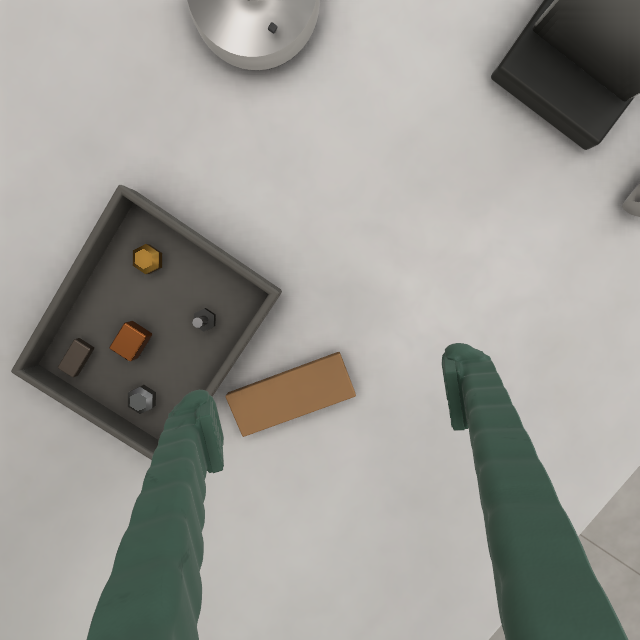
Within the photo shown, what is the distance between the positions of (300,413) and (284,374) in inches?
1.79

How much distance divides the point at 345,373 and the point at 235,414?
0.409ft

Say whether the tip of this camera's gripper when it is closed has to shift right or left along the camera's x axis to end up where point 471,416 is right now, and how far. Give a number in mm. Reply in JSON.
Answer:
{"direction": "right", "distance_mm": 53}

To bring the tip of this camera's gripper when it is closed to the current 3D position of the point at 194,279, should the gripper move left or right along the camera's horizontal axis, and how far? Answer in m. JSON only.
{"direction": "left", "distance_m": 0.135}

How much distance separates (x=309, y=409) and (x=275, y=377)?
0.049 metres

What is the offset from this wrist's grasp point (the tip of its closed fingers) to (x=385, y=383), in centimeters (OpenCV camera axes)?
(6.4, 1.9, 15.7)

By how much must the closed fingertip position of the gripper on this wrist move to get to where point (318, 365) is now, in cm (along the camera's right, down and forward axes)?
(-0.8, -0.2, 14.3)

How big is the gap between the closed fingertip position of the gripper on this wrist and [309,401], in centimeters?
15.4

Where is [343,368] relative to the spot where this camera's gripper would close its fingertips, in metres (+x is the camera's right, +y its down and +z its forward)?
(0.018, 0.001, 0.143)

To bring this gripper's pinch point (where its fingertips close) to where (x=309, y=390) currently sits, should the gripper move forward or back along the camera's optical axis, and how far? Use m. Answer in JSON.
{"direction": "forward", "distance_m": 0.146}

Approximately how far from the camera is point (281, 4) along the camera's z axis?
0.311 metres

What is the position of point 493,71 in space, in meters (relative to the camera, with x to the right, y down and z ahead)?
(0.163, -0.234, 0.337)

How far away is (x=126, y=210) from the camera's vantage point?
0.355 m

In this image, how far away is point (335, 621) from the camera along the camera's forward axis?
0.425m

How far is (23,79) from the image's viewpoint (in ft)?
1.146

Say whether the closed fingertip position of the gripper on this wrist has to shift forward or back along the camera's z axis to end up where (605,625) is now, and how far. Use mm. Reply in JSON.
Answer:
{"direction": "back", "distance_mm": 171}

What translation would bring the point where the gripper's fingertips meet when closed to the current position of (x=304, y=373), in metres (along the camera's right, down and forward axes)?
(-0.023, 0.007, 0.144)

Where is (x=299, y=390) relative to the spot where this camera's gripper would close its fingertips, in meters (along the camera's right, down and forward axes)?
(-0.028, 0.025, 0.147)

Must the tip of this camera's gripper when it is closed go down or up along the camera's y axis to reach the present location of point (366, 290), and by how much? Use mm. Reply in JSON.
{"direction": "up", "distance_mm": 80}

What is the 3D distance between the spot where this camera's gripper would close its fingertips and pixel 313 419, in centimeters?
17.4
